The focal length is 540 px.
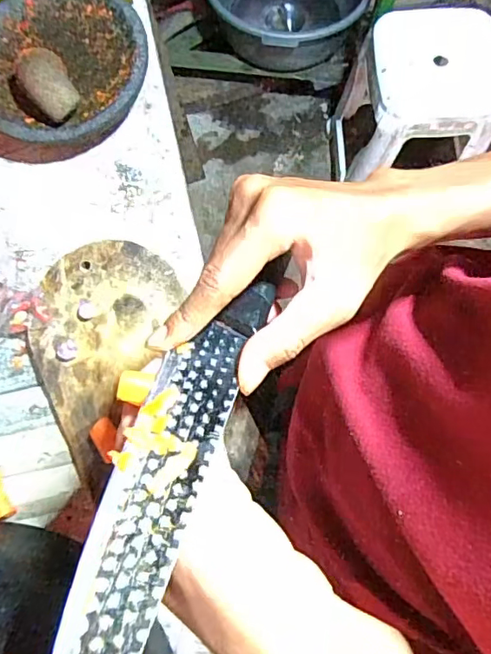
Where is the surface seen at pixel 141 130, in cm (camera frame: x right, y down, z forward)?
(-12.5, -23.5, 62.2)

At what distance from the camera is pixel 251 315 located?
0.267 m

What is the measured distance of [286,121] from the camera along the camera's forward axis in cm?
159.5

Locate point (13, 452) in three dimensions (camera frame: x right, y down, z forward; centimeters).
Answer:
(-23.4, 12.3, 55.2)

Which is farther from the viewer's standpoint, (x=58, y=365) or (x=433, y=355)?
(x=58, y=365)

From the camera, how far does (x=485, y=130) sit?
1.127m

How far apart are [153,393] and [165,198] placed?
40.9 cm

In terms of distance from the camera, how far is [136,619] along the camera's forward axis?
0.184 meters

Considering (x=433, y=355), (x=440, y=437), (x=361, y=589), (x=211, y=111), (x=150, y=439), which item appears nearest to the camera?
(x=150, y=439)

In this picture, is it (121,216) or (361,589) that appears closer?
(361,589)

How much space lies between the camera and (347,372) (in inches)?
14.57

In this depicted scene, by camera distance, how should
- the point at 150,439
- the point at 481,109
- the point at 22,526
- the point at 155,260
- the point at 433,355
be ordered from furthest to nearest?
1. the point at 481,109
2. the point at 155,260
3. the point at 22,526
4. the point at 433,355
5. the point at 150,439

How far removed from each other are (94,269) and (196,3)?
4.344 ft

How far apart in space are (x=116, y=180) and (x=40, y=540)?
0.380 m

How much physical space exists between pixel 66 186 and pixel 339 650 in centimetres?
53.8

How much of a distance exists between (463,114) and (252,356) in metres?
1.066

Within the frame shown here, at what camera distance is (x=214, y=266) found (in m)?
0.246

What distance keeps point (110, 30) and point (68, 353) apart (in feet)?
1.230

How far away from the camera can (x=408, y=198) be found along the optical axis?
287mm

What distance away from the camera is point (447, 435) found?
0.861 feet

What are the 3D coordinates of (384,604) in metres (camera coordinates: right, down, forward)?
(0.086, 0.170, 0.345)

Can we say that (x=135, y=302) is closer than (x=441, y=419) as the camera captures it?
No

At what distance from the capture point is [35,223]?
60.2 centimetres
